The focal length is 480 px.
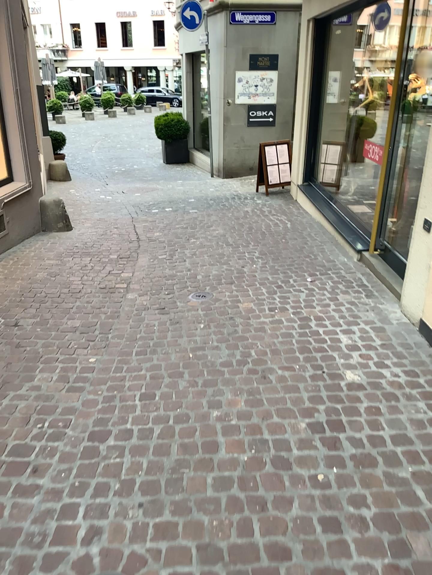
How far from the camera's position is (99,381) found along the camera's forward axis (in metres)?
2.73

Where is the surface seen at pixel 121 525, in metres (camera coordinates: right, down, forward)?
(-0.35, 0.91, 1.77)

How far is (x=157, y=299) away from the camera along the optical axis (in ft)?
12.9

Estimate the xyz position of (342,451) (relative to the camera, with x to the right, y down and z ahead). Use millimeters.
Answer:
(564, 758, 2129)

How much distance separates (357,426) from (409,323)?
133 centimetres

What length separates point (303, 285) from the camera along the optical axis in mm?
4113

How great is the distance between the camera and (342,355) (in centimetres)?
295

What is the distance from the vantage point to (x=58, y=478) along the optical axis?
6.63 feet

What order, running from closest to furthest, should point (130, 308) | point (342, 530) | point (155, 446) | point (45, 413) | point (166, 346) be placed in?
point (342, 530) < point (155, 446) < point (45, 413) < point (166, 346) < point (130, 308)

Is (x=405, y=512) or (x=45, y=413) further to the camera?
(x=45, y=413)

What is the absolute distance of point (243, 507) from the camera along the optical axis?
1.84m

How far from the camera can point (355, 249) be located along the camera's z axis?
4.84m

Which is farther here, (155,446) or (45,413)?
(45,413)

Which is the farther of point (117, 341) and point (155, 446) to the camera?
point (117, 341)

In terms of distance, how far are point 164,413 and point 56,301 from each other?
72.0 inches

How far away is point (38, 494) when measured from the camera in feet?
6.36

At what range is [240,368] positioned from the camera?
2.85 metres

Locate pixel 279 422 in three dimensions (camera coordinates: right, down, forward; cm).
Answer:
(31, 69, 234)

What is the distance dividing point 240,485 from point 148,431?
56 centimetres

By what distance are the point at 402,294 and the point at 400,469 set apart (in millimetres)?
1787

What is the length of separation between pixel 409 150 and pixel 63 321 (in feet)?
10.1

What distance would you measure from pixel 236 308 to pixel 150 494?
1.95 meters

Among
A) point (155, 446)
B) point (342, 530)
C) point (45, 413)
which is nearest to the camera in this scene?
point (342, 530)
